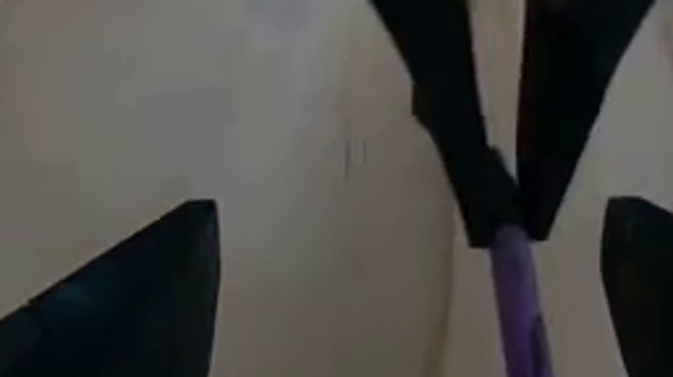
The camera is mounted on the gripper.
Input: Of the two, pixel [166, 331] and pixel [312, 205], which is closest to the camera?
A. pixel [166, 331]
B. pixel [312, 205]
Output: A.
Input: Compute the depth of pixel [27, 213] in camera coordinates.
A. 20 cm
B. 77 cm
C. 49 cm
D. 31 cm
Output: A.
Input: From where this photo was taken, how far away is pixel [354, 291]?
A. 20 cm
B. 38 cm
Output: A.
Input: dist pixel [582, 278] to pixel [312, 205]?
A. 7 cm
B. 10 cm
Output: A.
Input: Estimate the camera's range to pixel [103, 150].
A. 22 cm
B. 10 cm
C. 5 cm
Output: A.
